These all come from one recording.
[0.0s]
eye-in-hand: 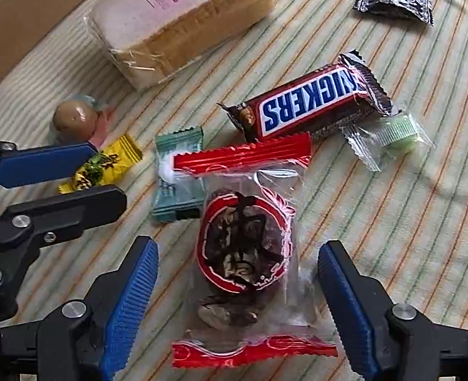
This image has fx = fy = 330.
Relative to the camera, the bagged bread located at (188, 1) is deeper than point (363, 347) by 0.082m.
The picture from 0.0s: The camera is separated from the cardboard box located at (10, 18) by 0.201m.
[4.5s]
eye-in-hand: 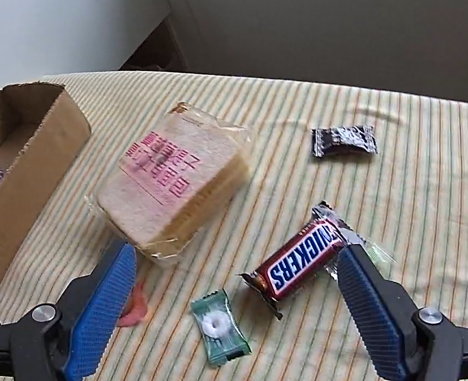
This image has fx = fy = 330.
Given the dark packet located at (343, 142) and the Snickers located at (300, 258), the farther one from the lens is the dark packet.
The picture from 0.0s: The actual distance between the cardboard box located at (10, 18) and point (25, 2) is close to 0.019m.
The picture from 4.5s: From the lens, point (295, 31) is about 0.661m away.
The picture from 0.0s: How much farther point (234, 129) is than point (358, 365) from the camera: 0.091m.
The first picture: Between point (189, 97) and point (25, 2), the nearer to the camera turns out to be point (189, 97).
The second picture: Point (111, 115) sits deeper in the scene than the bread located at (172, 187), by 0.129m.
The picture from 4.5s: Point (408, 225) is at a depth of 0.209m.
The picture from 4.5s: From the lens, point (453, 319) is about 0.165m away.
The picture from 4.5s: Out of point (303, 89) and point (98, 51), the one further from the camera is point (98, 51).
